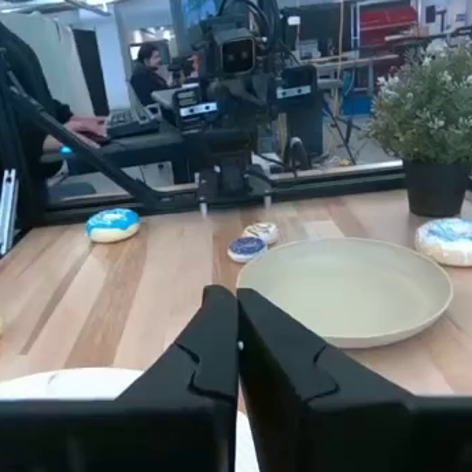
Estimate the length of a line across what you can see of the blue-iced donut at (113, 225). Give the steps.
Physical size: about 8.0 cm
Endpoints: (87, 225), (139, 225)
Size in the image = 139 - 87 = 52 px
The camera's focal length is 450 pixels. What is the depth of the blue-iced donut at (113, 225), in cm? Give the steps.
Distance from the camera = focal length * physical size / size in the image = 450 * 8.0 / 52 = 69.2 cm
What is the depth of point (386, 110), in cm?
58.0
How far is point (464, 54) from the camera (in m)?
0.54
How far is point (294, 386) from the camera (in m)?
0.06
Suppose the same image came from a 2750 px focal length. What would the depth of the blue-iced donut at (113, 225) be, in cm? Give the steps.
Distance from the camera = focal length * physical size / size in the image = 2750 * 8.0 / 52 = 423.1 cm
